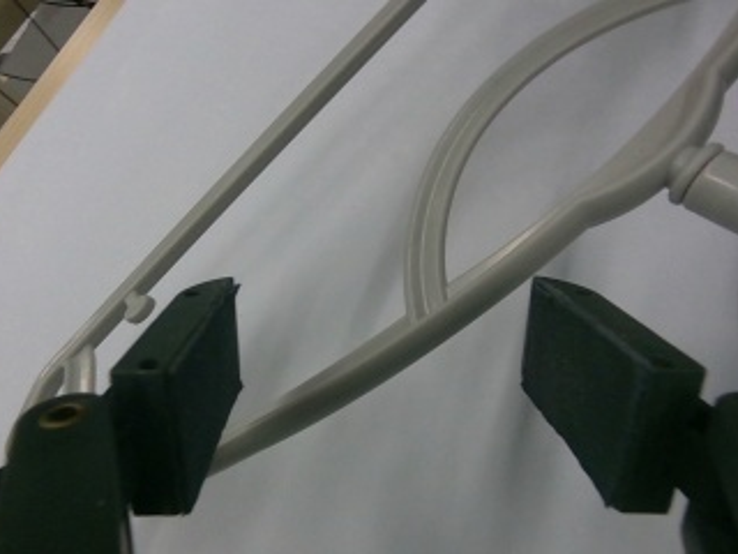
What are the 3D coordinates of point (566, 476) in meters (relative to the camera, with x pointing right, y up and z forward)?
(0.058, -0.059, 0.149)

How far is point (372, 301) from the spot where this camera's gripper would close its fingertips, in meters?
0.083

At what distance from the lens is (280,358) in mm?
199

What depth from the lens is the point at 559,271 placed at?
0.178 metres

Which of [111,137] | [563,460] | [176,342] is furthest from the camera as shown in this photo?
[111,137]

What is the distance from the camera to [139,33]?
1.209 ft

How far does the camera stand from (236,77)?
29.8 cm

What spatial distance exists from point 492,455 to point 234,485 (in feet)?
0.305

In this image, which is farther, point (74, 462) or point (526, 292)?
point (526, 292)

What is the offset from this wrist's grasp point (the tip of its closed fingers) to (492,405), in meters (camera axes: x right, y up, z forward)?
(0.036, -0.034, 0.052)

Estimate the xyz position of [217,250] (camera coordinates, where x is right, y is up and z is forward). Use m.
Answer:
(-0.073, 0.013, 0.237)

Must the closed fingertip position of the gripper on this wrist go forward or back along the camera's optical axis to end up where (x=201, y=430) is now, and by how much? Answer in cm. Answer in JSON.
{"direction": "back", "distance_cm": 3.4}

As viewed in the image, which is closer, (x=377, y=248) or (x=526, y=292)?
(x=526, y=292)

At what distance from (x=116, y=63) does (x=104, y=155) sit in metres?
0.097

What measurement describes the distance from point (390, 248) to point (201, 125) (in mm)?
155

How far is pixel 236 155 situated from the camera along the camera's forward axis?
0.265m

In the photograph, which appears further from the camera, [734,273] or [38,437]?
[734,273]

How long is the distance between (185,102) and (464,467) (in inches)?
10.44

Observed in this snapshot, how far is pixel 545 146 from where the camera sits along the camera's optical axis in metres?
0.204

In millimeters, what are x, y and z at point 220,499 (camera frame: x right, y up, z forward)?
(-55, -82, 180)

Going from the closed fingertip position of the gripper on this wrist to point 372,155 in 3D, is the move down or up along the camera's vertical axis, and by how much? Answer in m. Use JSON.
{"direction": "up", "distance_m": 0.064}

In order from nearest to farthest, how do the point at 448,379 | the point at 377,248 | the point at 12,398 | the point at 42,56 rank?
the point at 448,379, the point at 377,248, the point at 12,398, the point at 42,56

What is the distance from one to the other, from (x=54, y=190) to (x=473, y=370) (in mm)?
289

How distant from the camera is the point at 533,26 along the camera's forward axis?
0.773 ft

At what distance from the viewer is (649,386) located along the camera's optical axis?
0.228 ft

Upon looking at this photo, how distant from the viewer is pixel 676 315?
0.524 feet

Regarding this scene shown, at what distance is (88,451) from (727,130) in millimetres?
215
